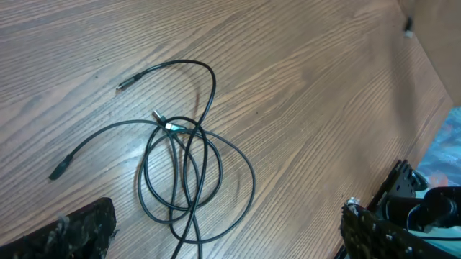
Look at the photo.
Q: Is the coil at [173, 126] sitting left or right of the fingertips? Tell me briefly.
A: Left!
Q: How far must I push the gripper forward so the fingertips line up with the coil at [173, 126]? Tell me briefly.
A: Around 23.8 centimeters to go.
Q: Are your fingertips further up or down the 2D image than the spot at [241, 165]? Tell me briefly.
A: The fingertips are further down in the 2D image.
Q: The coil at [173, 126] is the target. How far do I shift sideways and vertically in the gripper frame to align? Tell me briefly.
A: Shift 8.5 centimeters to the left and 7.5 centimeters down.
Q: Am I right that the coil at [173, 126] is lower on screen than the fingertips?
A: No.
